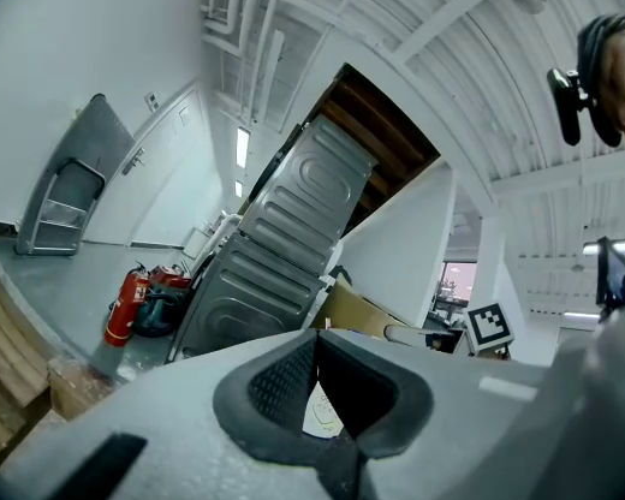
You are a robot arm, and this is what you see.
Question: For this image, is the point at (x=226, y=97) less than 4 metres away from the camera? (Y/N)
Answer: Y

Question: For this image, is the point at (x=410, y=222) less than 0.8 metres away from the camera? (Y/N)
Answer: N

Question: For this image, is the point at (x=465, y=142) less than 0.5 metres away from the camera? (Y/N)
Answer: N

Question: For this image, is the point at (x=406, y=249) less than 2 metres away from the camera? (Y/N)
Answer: Y

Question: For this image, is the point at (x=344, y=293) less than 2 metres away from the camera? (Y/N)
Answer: Y

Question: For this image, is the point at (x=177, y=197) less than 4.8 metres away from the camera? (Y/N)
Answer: Y

